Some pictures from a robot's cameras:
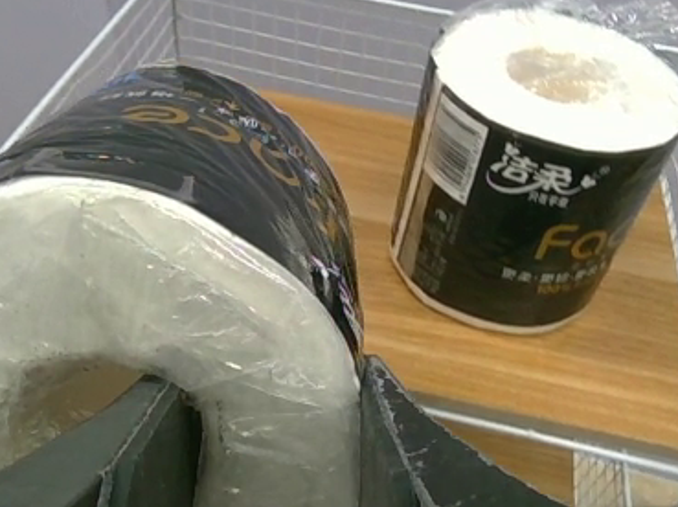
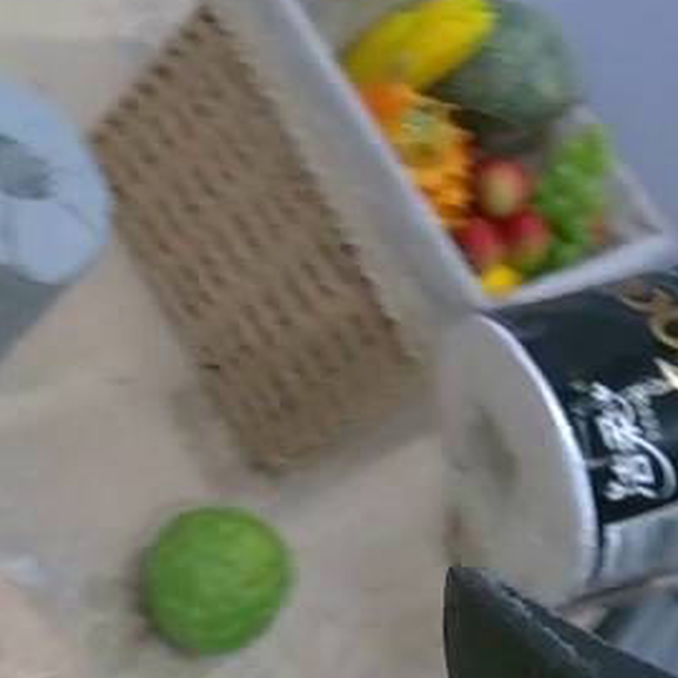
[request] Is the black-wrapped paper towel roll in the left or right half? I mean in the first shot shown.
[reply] right
